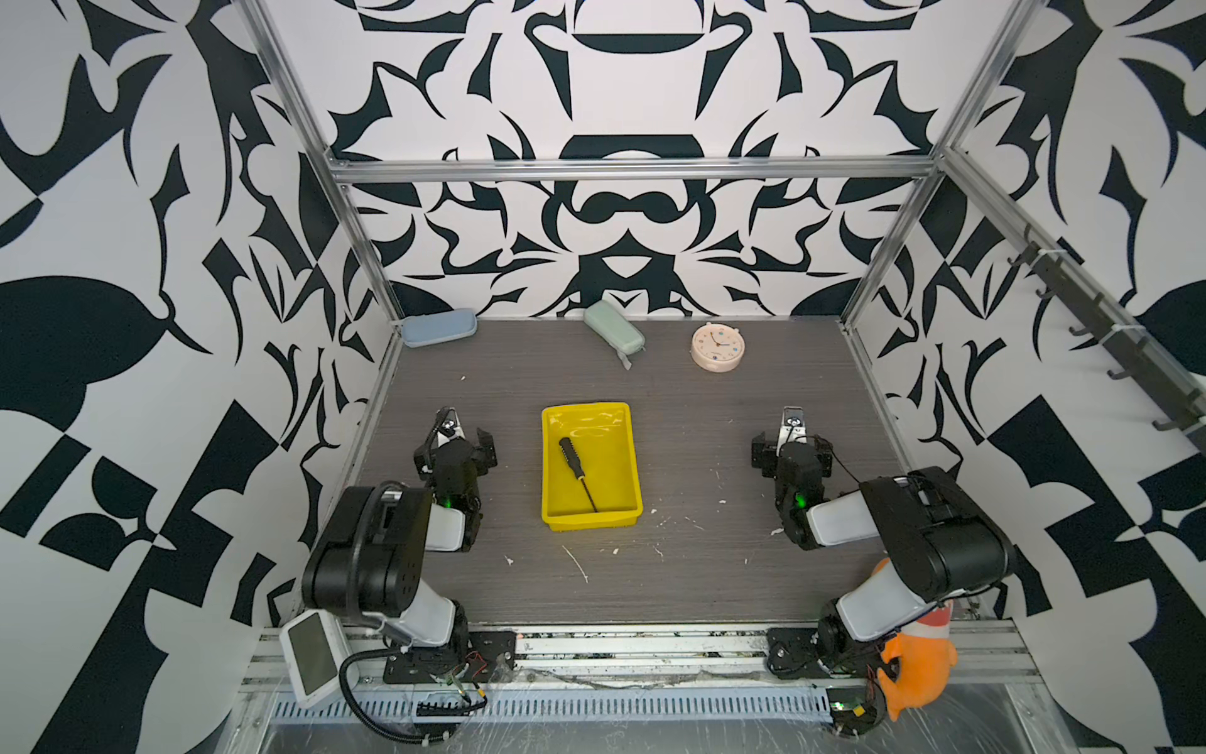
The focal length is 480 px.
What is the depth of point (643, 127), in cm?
91.4
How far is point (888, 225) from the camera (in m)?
1.072
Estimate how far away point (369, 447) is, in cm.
104.0
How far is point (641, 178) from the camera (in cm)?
99.1
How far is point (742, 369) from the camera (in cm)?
112.8
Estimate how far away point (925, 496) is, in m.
0.549
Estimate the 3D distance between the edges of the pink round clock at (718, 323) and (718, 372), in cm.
13.4
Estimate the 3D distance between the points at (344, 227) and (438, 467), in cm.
63.7
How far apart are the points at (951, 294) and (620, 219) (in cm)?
68.0
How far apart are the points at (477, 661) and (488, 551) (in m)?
0.177
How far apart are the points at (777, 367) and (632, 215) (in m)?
0.498
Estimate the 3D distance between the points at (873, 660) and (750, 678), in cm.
19.6
